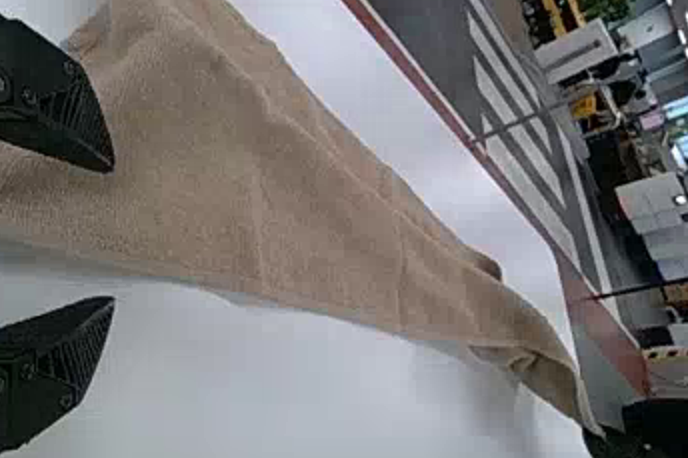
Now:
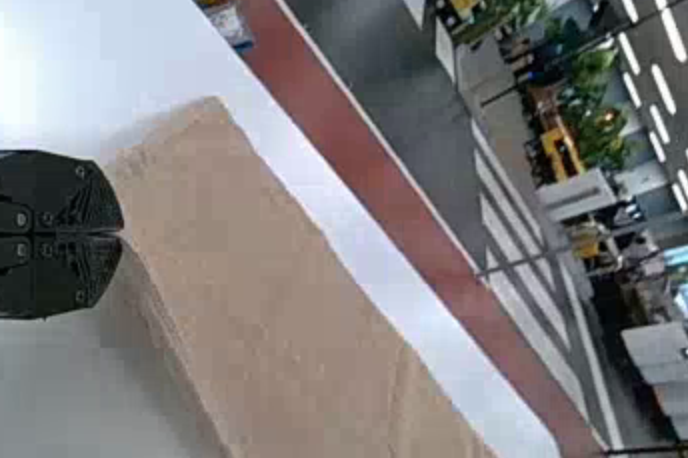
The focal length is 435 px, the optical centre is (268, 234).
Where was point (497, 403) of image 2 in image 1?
[496, 209]
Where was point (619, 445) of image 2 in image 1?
[607, 289]
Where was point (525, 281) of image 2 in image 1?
[520, 142]
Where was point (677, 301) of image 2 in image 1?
[672, 152]
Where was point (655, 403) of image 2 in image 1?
[644, 250]
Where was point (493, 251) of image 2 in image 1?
[487, 115]
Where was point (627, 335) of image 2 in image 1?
[621, 190]
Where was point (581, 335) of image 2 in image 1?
[576, 196]
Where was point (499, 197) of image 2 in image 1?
[493, 60]
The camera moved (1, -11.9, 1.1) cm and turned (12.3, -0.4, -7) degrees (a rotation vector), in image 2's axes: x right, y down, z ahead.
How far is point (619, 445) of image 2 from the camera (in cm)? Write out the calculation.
In image 1: (607, 289)
Lens distortion: small
With the camera's turn undone = (607, 289) rotated by (-12.3, 0.4, 7) degrees = (618, 434)
Shift in y = 434 - 445 = -11 px
Pixels from centre = 434 - 234 = 200 px
Depth = (focal length * move down - pixels from centre * move ahead) / shift = (435 * (-11.9) - 200 * 1.1) / (-11) = (-5176.5 - 220) / (-11) = -5396.5 / (-11) = 490.6 cm
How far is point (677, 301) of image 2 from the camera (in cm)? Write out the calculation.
In image 1: (672, 152)
Lens distortion: small
With the camera's turn undone = (672, 152) rotated by (-12.3, 0.4, 7) degrees = (677, 296)
Shift in y = 296 - 301 = -5 px, too small to triangulate
Depth ~ 734.2 cm
